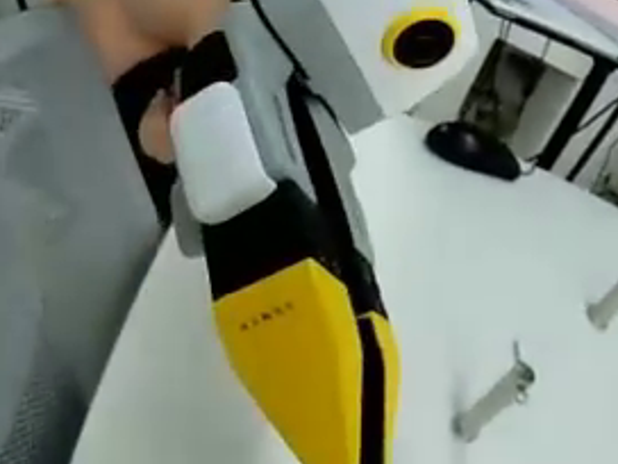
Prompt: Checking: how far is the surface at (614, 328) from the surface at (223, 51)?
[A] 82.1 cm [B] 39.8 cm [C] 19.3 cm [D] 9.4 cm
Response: [B] 39.8 cm

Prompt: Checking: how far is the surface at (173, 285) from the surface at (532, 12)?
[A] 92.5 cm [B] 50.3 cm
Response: [B] 50.3 cm

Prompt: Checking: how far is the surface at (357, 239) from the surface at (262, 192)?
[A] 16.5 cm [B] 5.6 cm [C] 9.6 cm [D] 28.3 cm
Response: [B] 5.6 cm

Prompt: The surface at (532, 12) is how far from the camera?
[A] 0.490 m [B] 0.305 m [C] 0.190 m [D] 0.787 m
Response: [A] 0.490 m

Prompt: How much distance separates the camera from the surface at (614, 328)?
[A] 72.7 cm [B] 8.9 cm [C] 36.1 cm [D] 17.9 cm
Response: [C] 36.1 cm

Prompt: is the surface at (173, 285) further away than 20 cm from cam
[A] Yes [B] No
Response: [A] Yes

